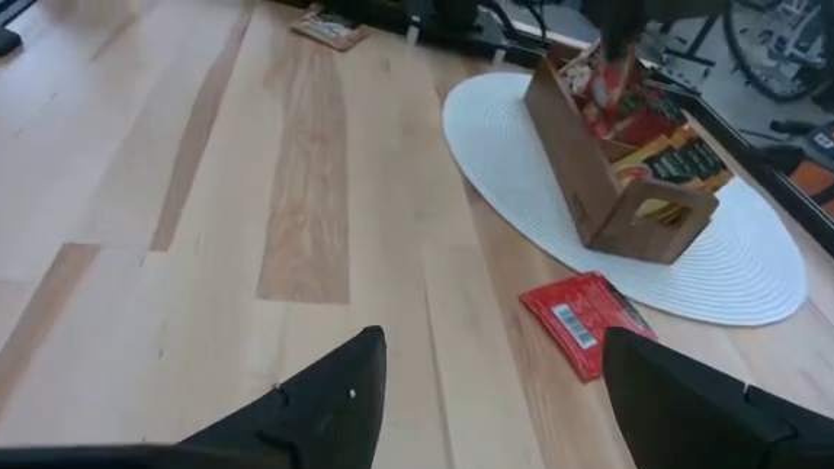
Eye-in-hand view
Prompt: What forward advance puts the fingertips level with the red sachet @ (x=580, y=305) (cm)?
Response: 17.0 centimeters

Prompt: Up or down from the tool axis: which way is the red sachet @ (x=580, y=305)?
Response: down

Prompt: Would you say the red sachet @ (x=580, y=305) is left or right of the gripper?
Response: right

